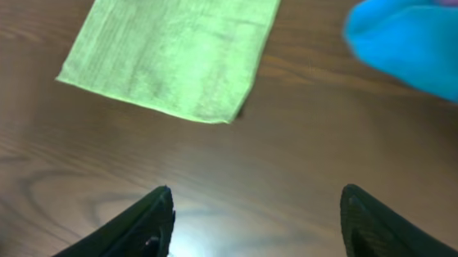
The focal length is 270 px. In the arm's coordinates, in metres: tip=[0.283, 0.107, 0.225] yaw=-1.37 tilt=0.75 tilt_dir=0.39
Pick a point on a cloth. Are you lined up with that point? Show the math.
Cloth: at (167, 48)
Going straight down, the gripper lands at: (287, 195)
Gap right in the picture ~ -0.170 m
Gap up in the picture ~ 0.206 m
Picture right, in the arm's axes = (cos(yaw), sin(yaw)) = (cos(-1.37), sin(-1.37)) = (0.199, -0.980)
Picture up, in the arm's axes = (-sin(yaw), cos(yaw)) = (0.980, 0.199)
Move = gap right * picture right + gap up * picture up = -0.170 * (0.199, -0.980) + 0.206 * (0.980, 0.199) = (0.168, 0.208) m
Target = tip + move = (0.283, 0.107) + (0.168, 0.208) = (0.451, 0.315) m
Length of the move = sqrt(0.168**2 + 0.208**2) = 0.267 m
Lined up (within 0.02 m)? 0.267 >= 0.02, so no
